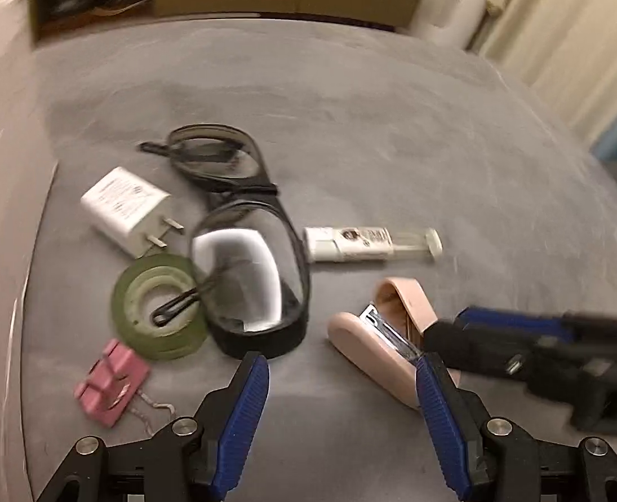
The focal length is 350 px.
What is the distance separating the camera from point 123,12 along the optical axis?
3.100ft

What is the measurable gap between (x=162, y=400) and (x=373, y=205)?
16.2cm

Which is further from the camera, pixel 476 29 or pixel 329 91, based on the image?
pixel 476 29

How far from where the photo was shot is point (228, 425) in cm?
7.7

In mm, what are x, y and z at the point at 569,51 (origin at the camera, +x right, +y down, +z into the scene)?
(1164, -960, 1058)

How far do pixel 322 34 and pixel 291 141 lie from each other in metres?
0.249

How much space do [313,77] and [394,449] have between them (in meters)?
0.305

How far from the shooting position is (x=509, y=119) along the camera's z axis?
1.212 feet

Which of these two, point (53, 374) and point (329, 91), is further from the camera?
point (329, 91)

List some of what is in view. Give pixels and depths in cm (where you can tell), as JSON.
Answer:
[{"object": "white tube", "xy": [371, 243], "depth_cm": 18.1}, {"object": "pink binder clip", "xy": [111, 383], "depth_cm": 11.3}, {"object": "stapler", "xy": [376, 344], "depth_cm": 13.4}, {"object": "white charger", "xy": [125, 208], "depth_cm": 14.9}, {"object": "green tape roll", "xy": [157, 304]}]

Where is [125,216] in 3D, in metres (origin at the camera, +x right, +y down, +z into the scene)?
(-0.086, -0.017, 0.146)

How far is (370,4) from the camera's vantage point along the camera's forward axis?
123.1 centimetres

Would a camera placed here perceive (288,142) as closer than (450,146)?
Yes

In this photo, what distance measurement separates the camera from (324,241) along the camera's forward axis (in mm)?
175

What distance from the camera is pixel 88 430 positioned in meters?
0.110

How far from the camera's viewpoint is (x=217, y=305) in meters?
0.137

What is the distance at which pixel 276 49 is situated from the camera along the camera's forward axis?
1.064ft

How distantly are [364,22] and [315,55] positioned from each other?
1366 mm
